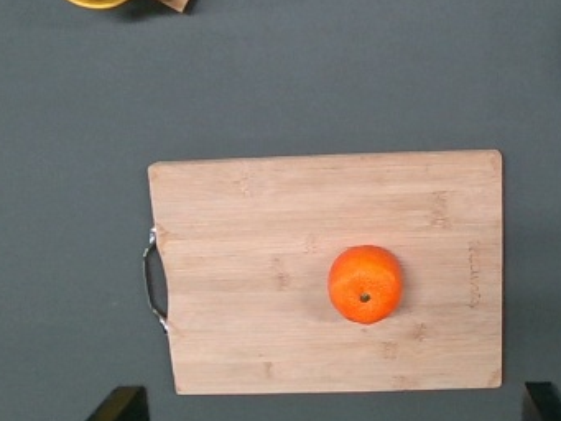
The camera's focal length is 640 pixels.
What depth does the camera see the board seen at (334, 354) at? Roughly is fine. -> 64 cm
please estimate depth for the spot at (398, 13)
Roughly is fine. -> 56 cm
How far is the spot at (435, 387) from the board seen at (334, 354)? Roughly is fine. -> 11 cm
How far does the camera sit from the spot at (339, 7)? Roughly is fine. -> 57 cm
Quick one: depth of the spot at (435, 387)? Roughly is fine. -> 63 cm
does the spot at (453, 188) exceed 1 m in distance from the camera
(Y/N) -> N
